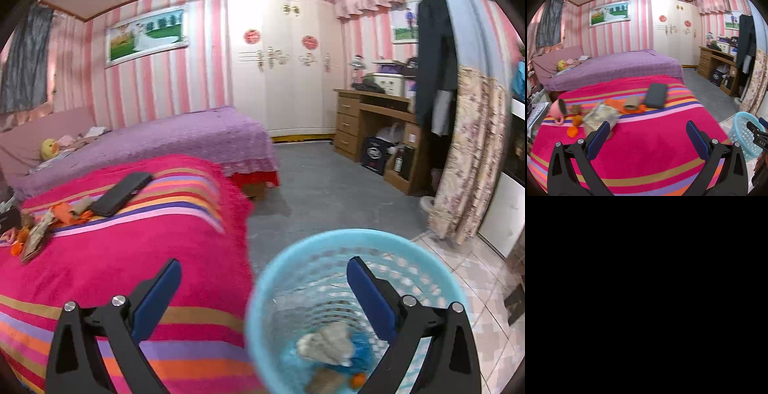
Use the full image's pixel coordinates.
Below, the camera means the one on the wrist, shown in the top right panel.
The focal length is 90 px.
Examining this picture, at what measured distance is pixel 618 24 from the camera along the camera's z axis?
207.2 cm

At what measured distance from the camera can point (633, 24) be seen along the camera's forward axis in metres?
2.17

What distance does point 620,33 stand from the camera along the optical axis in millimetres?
2251

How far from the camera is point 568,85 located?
87.5 centimetres

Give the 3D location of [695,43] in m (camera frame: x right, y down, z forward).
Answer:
(1.442, -1.560, 2.197)

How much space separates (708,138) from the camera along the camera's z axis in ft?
0.22

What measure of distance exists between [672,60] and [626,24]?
2.21 m

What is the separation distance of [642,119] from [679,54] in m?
2.56

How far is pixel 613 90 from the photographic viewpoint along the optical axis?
1.325 ft

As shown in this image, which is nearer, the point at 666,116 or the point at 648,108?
the point at 666,116

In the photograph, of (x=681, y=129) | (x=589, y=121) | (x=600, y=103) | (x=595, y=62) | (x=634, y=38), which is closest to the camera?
(x=681, y=129)

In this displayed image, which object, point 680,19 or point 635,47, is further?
point 635,47

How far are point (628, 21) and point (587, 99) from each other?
9.343 feet

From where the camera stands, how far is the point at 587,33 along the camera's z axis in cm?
196.3

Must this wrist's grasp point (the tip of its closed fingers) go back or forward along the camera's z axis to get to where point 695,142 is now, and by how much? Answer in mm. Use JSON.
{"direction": "back", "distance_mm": 51}

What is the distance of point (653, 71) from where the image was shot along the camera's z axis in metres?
1.03

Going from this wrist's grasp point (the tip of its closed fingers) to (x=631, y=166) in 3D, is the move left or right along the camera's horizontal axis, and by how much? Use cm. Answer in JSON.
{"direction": "left", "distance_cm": 3.3}

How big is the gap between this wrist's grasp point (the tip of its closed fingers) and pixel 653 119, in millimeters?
146

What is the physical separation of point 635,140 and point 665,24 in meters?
2.57

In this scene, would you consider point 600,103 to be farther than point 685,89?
No

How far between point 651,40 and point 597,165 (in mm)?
2672

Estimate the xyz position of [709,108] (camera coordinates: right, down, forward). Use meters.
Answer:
(0.817, 0.161, 1.033)

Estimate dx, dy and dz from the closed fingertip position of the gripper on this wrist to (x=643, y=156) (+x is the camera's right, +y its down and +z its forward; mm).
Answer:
(-8, 99, 43)

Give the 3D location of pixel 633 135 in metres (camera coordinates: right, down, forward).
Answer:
(-0.036, 0.102, 0.223)

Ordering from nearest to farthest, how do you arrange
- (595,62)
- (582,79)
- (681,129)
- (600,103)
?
(681,129) < (600,103) < (582,79) < (595,62)

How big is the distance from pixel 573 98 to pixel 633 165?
1.365 ft

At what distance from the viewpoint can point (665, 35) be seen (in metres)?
1.99
